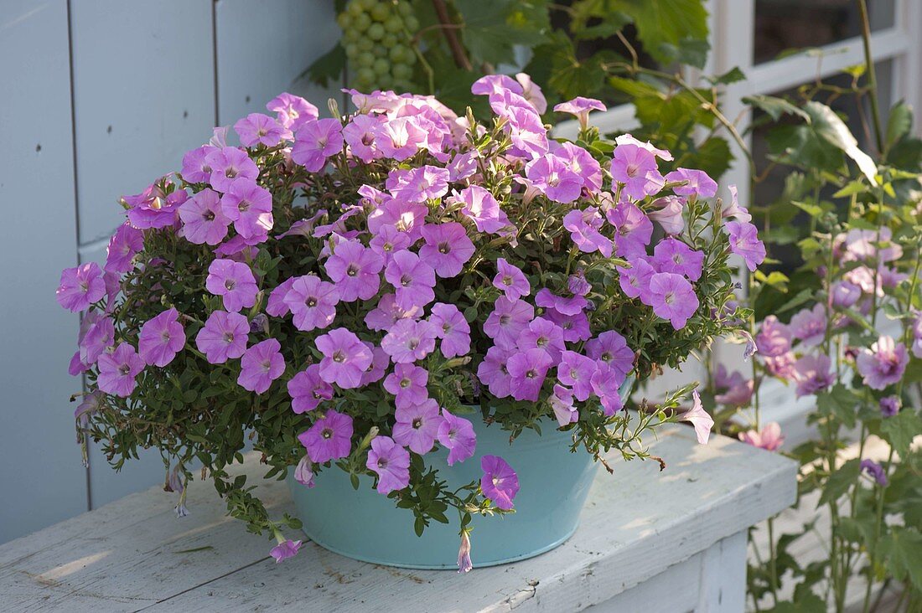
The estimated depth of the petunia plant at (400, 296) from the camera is 1.36 m.
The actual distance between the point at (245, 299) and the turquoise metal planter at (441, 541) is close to 0.31 m.
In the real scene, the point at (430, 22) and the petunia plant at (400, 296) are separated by 0.85 m, point to point.
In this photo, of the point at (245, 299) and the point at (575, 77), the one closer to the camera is the point at (245, 299).
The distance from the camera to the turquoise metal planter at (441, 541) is 1.51 m.
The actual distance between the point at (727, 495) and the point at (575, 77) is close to 0.68 m.
